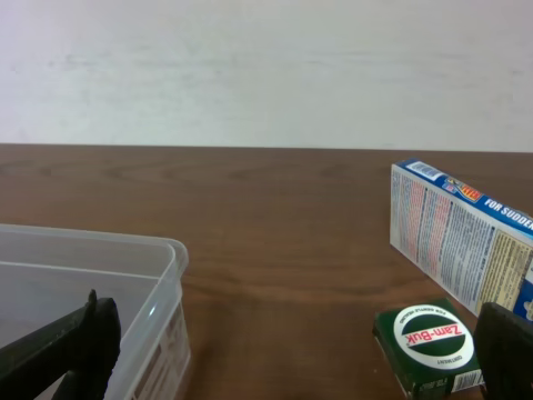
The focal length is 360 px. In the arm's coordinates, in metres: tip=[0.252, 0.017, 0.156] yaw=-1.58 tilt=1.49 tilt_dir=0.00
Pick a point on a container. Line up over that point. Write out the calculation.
Container: pixel (24, 271)
Spot straight below the gripper: below the picture
Gap right in the picture ≈ -0.211 m
Gap up in the picture ≈ 0.140 m
Picture right, in the arm's axes = (cos(yaw), sin(yaw)) = (cos(-1.58), sin(-1.58)) = (-0.009, -1.000)
Picture up, in the arm's axes = (-sin(yaw), cos(yaw)) = (1.000, -0.009)
Move = gap right * picture right + gap up * picture up = -0.211 * (-0.009, -1.000) + 0.140 * (1.000, -0.009) = (0.142, 0.210) m
New position = tip + move = (0.252, 0.017) + (0.142, 0.210) = (0.394, 0.227) m
Length of the move = sqrt(0.142^2 + 0.210^2) = 0.254 m
Lined up to begin with (within 0.02 m)? 0.254 >= 0.02, so no
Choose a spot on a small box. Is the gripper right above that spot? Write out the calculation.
Small box: pixel (501, 259)
Spot straight below the gripper: below the picture
Gap right in the picture ≈ 0.143 m
Gap up in the picture ≈ 0.141 m
Picture right, in the arm's axes = (cos(yaw), sin(yaw)) = (cos(-1.58), sin(-1.58)) = (-0.009, -1.000)
Picture up, in the arm's axes = (-sin(yaw), cos(yaw)) = (1.000, -0.009)
Move = gap right * picture right + gap up * picture up = 0.143 * (-0.009, -1.000) + 0.141 * (1.000, -0.009) = (0.140, -0.144) m
New position = tip + move = (0.252, 0.017) + (0.140, -0.144) = (0.392, -0.127) m
Length of the move = sqrt(0.140^2 + (-0.144)^2) = 0.201 m
Lined up (within 0.02 m)? 0.201 >= 0.02, so no
